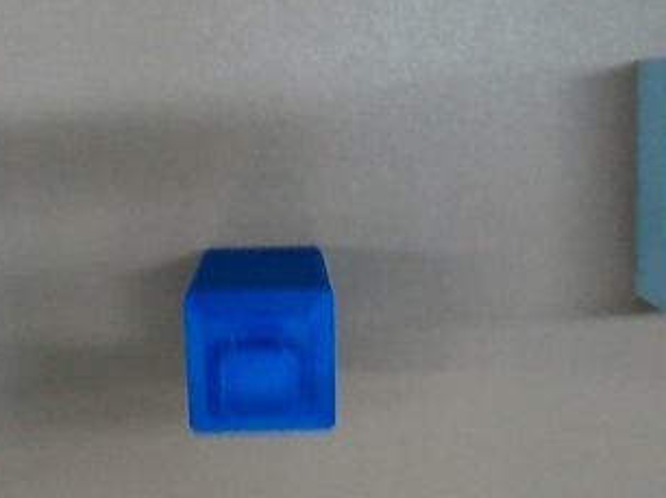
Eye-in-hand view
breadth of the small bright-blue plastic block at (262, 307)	44 mm.
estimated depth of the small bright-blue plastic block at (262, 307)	248 mm.
